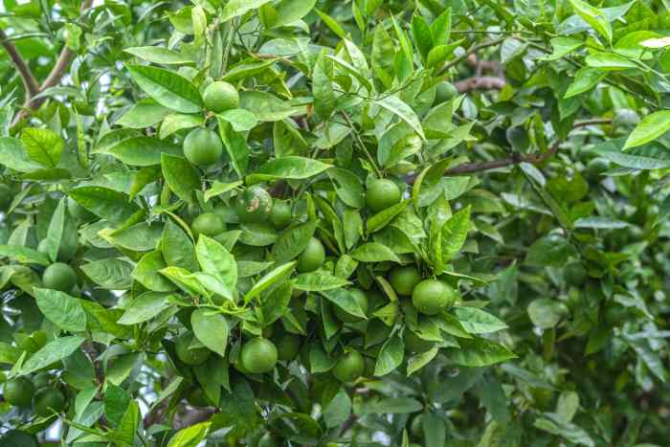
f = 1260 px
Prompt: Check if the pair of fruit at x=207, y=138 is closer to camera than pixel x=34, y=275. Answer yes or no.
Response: Yes

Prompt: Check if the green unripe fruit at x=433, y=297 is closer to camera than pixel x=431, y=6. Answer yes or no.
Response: Yes

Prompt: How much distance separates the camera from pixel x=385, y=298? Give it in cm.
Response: 145.8 cm.

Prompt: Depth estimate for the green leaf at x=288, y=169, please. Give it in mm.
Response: The depth is 1373 mm.

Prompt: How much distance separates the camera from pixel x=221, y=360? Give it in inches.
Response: That's 54.9 in.

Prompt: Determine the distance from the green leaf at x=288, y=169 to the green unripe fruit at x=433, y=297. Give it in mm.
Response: Best guess: 210 mm.

